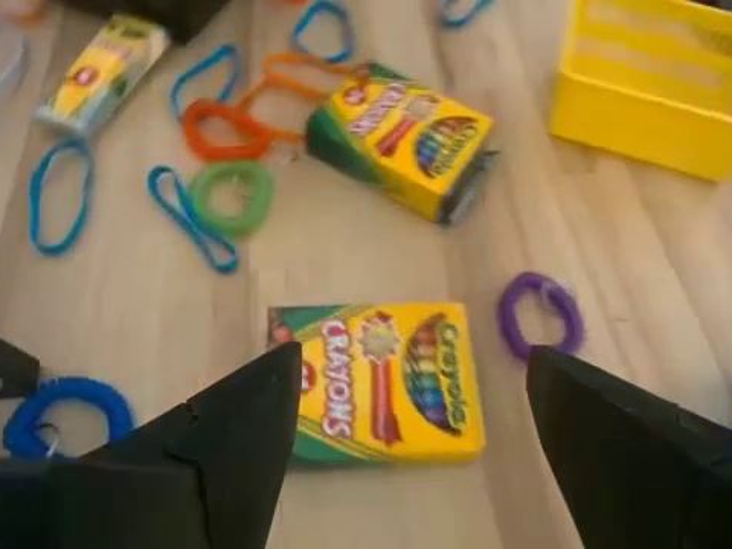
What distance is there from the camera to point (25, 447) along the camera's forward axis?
8.65 inches

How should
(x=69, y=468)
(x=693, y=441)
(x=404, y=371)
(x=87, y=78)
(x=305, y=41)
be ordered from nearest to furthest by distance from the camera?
(x=69, y=468), (x=693, y=441), (x=404, y=371), (x=87, y=78), (x=305, y=41)

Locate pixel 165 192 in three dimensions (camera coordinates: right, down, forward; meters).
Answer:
(-0.119, -0.049, 0.297)

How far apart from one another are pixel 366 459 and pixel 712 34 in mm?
370

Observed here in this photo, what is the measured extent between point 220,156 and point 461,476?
230 millimetres

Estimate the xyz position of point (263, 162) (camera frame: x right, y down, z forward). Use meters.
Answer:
(-0.064, -0.070, 0.312)

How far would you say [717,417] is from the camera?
25.5cm

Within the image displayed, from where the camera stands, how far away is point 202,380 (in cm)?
24.7

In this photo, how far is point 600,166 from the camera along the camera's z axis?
13.10 inches

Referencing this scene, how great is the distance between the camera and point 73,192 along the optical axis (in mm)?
294

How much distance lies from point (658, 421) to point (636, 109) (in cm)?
28.6

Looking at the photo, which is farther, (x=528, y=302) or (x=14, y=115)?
(x=14, y=115)

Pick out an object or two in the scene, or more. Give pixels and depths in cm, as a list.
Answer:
- yellow-and-green crayon box [382,380]: 22.7 cm

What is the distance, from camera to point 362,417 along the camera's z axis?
21.8 centimetres

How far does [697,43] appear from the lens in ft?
1.14

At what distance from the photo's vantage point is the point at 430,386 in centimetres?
22.8

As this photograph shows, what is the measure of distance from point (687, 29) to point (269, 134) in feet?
0.99

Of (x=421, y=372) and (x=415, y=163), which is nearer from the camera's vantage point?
(x=421, y=372)
